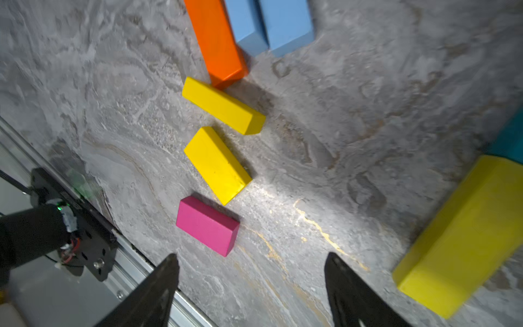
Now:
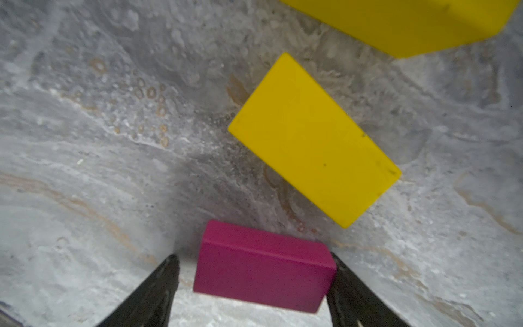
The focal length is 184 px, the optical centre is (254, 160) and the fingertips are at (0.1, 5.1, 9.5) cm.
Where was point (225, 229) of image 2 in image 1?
[187, 196]
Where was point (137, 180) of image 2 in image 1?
[160, 164]
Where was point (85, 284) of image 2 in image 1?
[136, 206]
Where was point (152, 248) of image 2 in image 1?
[160, 197]
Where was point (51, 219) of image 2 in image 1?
[131, 173]
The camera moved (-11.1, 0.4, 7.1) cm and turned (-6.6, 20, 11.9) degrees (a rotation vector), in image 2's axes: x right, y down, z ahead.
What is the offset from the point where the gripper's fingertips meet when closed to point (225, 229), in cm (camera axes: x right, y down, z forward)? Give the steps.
Match in image 1: (187, 196)
Lens distortion: small
With the camera's turn undone = (187, 196) rotated by (6.6, -20, -11.9) degrees = (112, 202)
Disparity in x = 112 - 225 = -113 px
Pixels from centre = 112 - 254 = -142 px
Depth = (focal length * move right - pixels from centre * move ahead) / disparity = (184 * (-11.1) - (-142) * 7.1) / (-113) = (-2042.4 - (-1008.2)) / (-113) = -1034.2 / (-113) = 9.2 cm
Right of the camera ≈ -1.4 cm
Down from the camera ≈ 3.2 cm
Offset = (right, down, depth) - fingertips = (-1.4, 3.2, 9.2) - (0.1, 5.1, 9.5) = (-1.5, -1.9, -0.3) cm
Between the fingers? no
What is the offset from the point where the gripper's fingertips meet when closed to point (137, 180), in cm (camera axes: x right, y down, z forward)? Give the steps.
Match in image 1: (160, 164)
Lens distortion: small
With the camera's turn undone = (160, 164) rotated by (6.6, -20, -11.9) degrees = (59, 174)
Disparity in x = 59 - 137 = -78 px
Pixels from centre = 59 - 254 = -195 px
Depth = (focal length * move right - pixels from centre * move ahead) / disparity = (184 * (-11.1) - (-195) * 7.1) / (-78) = (-2042.4 - (-1384.5)) / (-78) = -657.9 / (-78) = 8.4 cm
Right of the camera = (x - centre x) * depth / focal length = (137 - 254) * 8.4 / 184 = -5.3 cm
Down from the camera = (y - centre y) * depth / focal length = (180 - 160) * 8.4 / 184 = 0.9 cm
Offset = (right, down, depth) - fingertips = (-5.3, 0.9, 8.4) - (0.1, 5.1, 9.5) = (-5.4, -4.2, -1.1) cm
Between the fingers? no
